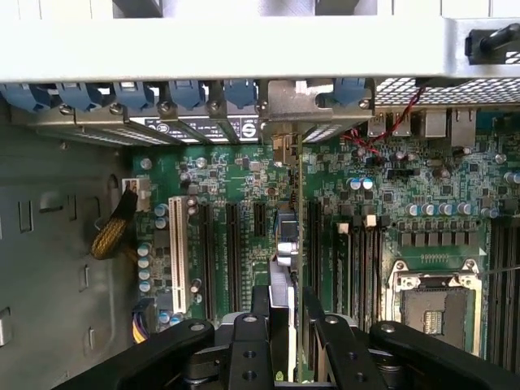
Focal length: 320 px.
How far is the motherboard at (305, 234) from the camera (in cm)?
24.7
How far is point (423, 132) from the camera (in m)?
0.215
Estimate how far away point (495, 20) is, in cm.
9.0
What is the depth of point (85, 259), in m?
0.188
